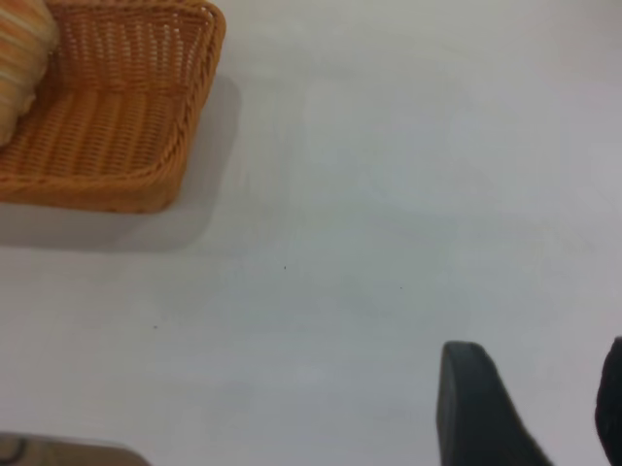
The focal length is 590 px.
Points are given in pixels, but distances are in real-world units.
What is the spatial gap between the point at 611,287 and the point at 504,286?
0.081 metres

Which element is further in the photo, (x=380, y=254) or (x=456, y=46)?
(x=456, y=46)

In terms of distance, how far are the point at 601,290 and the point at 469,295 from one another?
0.100m

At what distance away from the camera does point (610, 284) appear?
0.459 m

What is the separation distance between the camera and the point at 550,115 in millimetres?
542

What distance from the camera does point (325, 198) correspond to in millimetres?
497

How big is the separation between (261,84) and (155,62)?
9.8 cm

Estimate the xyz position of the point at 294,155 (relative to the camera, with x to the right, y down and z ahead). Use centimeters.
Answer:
(-1.0, -7.2, 52.0)

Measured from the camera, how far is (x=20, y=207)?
49.2 centimetres

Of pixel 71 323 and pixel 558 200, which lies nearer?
pixel 71 323

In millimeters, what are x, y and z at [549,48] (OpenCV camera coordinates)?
(238, -186, 584)

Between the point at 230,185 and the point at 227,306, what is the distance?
4.40 inches

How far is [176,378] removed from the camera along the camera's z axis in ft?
1.381

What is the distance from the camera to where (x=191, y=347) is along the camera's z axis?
0.432m

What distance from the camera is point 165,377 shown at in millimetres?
421

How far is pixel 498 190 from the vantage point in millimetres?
501
